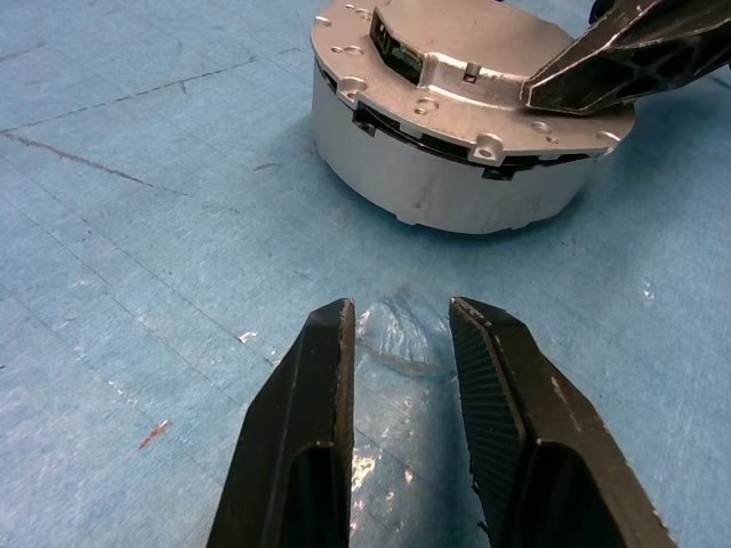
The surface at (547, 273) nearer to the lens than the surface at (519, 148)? no
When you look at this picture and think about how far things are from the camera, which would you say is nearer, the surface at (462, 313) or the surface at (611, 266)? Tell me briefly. Closer: the surface at (462, 313)
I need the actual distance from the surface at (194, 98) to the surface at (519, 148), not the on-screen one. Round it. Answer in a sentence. It comes to 12 cm.
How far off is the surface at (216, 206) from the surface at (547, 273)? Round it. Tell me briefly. Roughly 10 cm in a straight line.
